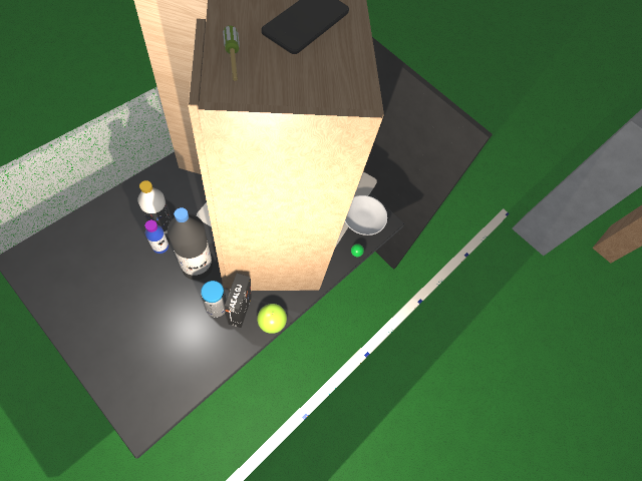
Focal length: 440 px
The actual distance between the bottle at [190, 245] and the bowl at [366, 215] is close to 60 centimeters.
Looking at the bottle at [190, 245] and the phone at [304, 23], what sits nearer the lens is the phone.
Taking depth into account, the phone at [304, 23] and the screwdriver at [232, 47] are 13 centimeters apart.
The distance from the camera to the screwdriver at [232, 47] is 65 centimeters.
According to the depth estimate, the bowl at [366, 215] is 144 centimeters from the camera.
